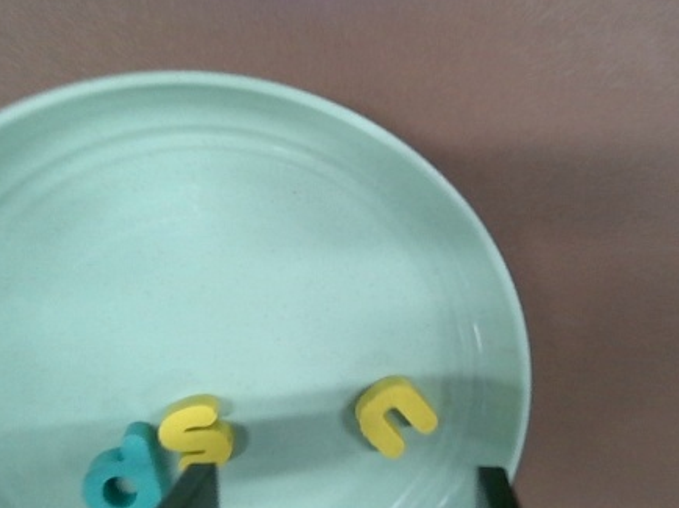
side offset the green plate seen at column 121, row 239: 0.069 meters left.
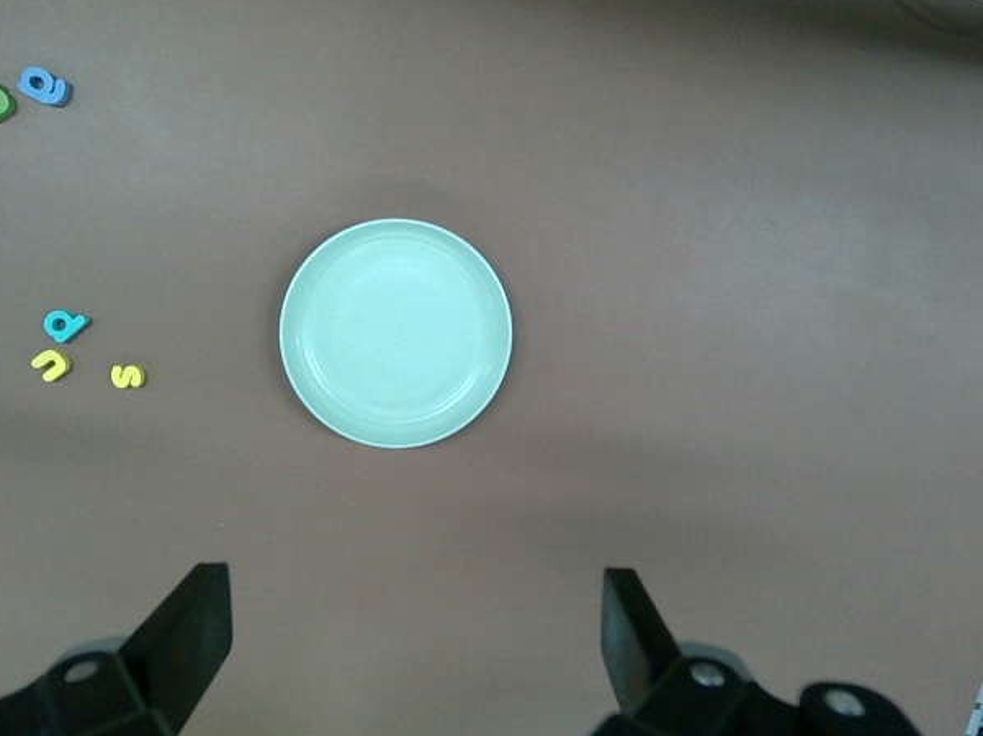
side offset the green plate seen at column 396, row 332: 0.045 meters left.
